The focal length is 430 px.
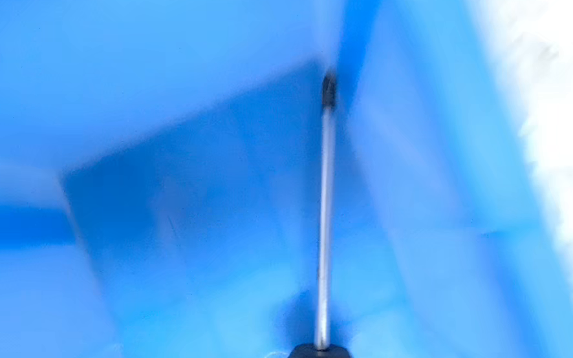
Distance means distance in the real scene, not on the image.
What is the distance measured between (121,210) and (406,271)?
0.119 metres

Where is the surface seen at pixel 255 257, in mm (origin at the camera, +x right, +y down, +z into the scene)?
(-13, 31, 178)

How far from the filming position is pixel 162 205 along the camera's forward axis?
182mm

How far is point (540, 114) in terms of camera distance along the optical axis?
0.569 feet

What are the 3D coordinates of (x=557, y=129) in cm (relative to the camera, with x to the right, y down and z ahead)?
(10.7, -1.7, 17.2)

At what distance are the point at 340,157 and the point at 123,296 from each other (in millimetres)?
106

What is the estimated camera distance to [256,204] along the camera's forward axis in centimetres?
17.9

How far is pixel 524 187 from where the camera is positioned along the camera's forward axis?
3.17 inches

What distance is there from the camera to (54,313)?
154 millimetres

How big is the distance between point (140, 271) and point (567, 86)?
18.6cm

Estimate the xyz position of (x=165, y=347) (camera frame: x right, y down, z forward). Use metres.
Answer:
(-0.051, 0.068, 0.179)

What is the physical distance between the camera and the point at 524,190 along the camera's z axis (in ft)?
0.264

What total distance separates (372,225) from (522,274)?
9.5 centimetres

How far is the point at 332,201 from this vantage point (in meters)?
0.176

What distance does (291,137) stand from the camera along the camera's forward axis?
7.05 inches

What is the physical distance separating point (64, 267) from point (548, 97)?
0.201 metres

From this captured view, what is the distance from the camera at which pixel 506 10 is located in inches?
6.99

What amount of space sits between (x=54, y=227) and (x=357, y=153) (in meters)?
0.123
